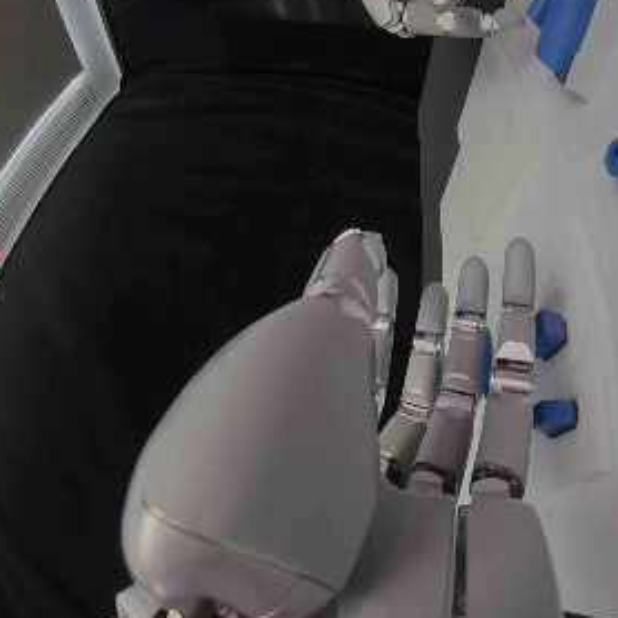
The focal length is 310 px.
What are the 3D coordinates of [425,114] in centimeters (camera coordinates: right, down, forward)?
(24.9, -32.3, 56.1)

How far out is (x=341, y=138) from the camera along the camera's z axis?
987 millimetres

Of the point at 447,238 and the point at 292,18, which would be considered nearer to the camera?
the point at 447,238

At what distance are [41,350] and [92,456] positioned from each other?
0.389 metres

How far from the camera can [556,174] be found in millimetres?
143

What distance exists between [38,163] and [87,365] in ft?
3.102

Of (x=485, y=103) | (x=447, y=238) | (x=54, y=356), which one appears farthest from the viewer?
(x=54, y=356)

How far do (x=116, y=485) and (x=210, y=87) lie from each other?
129.6 cm

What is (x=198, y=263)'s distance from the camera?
83.9 centimetres

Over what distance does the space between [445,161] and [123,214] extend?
102.7 cm

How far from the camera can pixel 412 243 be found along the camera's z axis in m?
0.802

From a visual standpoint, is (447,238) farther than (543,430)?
Yes

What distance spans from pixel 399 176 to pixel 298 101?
0.489 metres

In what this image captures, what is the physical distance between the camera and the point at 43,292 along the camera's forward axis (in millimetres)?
844

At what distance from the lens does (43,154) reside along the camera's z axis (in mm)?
1011

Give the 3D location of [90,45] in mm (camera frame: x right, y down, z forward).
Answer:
(-1097, -1056, 1048)

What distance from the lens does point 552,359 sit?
0.440 feet

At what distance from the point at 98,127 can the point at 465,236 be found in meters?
1.662

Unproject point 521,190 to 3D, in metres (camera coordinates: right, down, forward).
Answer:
(0.154, -0.066, 0.183)

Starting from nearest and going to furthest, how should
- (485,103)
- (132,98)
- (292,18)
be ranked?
(485,103), (292,18), (132,98)

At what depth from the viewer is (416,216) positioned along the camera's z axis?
84.0 cm

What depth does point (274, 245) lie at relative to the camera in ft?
2.758
